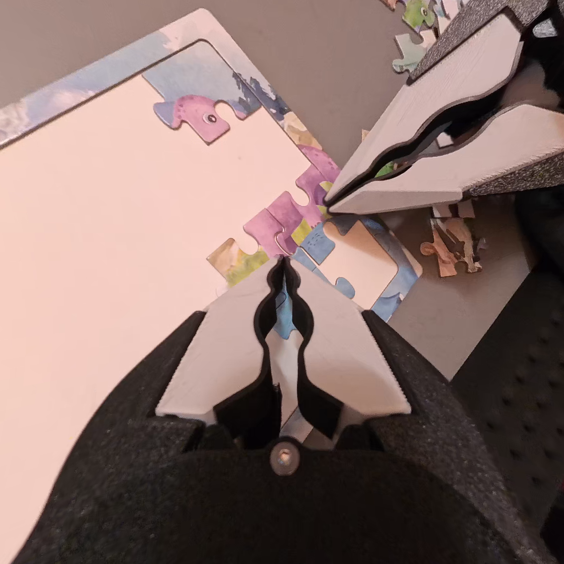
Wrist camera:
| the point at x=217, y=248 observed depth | 0.149 meters |
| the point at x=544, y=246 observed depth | 0.230 meters |
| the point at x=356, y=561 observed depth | 0.039 meters |
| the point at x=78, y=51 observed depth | 0.137 meters |
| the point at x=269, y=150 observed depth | 0.166 meters |
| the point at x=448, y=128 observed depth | 0.150 meters |
